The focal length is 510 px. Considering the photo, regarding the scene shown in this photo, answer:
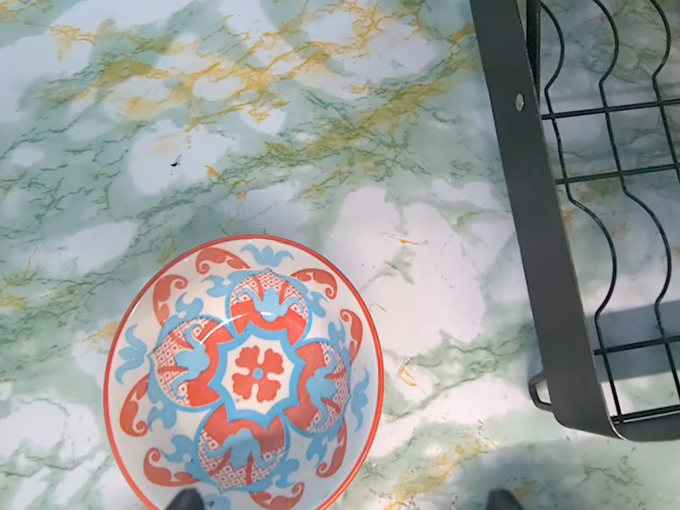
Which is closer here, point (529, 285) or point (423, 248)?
point (529, 285)

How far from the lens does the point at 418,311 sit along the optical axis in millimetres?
296

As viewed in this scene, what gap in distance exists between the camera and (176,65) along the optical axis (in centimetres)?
31.0

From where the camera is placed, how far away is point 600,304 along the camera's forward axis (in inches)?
11.99

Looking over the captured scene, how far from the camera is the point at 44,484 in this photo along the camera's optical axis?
26.4 cm

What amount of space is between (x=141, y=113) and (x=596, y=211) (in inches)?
11.21

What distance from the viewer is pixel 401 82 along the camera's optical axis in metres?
0.320

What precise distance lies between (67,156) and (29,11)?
95 mm

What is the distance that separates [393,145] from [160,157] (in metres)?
0.141

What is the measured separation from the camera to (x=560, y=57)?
1.085ft

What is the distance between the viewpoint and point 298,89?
1.029ft

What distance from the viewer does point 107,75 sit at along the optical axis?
306 mm

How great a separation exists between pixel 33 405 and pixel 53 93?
170mm

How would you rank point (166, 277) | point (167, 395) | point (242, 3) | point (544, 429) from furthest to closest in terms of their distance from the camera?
point (242, 3) > point (544, 429) > point (167, 395) > point (166, 277)

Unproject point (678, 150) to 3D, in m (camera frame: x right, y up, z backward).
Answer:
(0.218, 0.063, -0.325)

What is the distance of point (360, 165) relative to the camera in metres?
0.309

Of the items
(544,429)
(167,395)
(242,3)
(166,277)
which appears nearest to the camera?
(166,277)

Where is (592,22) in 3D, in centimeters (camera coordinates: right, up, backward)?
(17.1, 14.8, -33.8)

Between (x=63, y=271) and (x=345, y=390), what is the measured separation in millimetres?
171

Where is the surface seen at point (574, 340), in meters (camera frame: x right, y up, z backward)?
(0.108, -0.036, -0.236)

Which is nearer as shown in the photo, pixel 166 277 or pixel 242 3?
pixel 166 277

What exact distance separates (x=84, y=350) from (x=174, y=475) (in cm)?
9.0

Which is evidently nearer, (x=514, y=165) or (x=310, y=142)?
(x=514, y=165)
